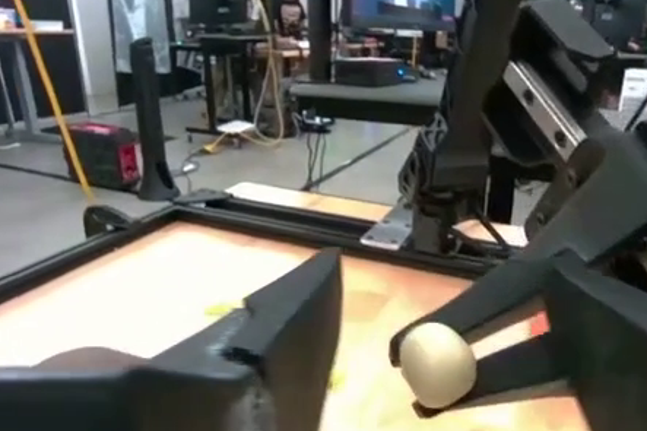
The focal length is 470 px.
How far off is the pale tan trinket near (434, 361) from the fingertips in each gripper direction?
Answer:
Left 0.1 centimetres / down 1.6 centimetres / back 1.1 centimetres
